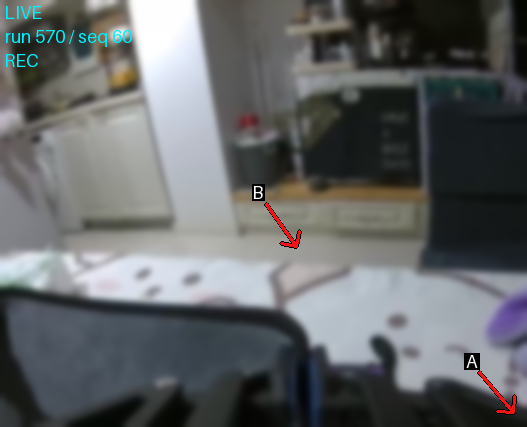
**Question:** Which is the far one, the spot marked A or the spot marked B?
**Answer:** The spot marked B.

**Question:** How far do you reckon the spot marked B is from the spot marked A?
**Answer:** 206.6 centimeters.

